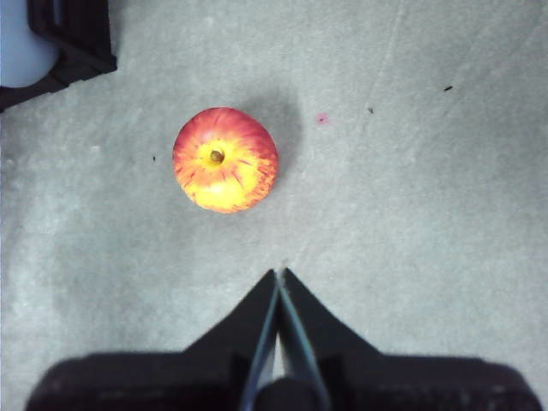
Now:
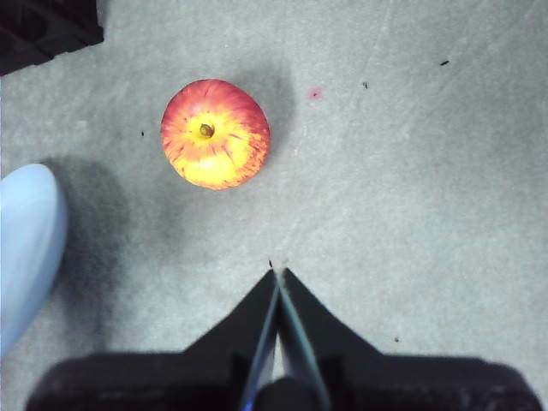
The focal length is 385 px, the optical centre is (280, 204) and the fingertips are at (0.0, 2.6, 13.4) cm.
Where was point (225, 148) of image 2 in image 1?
[235, 173]
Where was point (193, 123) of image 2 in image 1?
[204, 150]
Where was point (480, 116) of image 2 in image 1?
[485, 140]
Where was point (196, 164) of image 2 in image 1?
[207, 189]
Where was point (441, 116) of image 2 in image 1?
[446, 139]
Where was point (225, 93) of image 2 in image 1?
[235, 121]
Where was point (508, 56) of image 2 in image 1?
[510, 82]
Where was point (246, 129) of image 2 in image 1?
[255, 155]
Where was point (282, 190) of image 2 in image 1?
[291, 213]
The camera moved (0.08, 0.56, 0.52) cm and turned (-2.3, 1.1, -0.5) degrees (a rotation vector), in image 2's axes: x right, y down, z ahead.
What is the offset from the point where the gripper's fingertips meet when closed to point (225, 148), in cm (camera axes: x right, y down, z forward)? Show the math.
Match in image 1: (235, 173)
Lens distortion: small
Corrected for the turn = (235, 173) rotated by (2.3, -1.1, 0.5) degrees = (228, 157)
Shift in y = 157 - 148 = 9 px, too small to triangulate
Estimated depth ~ 25.2 cm
Right of the camera = (x - centre x) * depth / focal length = (225 - 280) * 25.2 / 385 = -3.6 cm
Down from the camera = (y - centre y) * depth / focal length = (148 - 204) * 25.2 / 385 = -3.7 cm
From the fingertips = (right, down, depth) - fingertips = (-3.6, -3.7, 25.2) - (0.0, 2.6, 13.4) = (-3.6, -6.3, 11.8) cm
Between the fingers? no
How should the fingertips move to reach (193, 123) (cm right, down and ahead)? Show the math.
Match in image 1: (204, 150)
Lens distortion: small
Corrected for the turn = (204, 150) rotated by (2.3, -1.1, 0.5) degrees = (196, 133)
Shift in y = 133 - 123 = 10 px
Pixels from centre = 133 - 204 = -71 px
Depth = (focal length * move down - pixels from centre * move ahead) / shift = (385 * 0.56 - (-71) * 0.52) / 10 = (215.6 - (-36.92)) / 10 = 252.52 / 10 = 25.3 cm
Right of the camera = (x - centre x) * depth / focal length = (193 - 280) * 25.3 / 385 = -5.7 cm
Down from the camera = (y - centre y) * depth / focal length = (123 - 204) * 25.3 / 385 = -5.3 cm
From the fingertips = (right, down, depth) - fingertips = (-5.7, -5.3, 25.3) - (0.0, 2.6, 13.4) = (-5.7, -7.9, 11.9) cm
Between the fingers? no
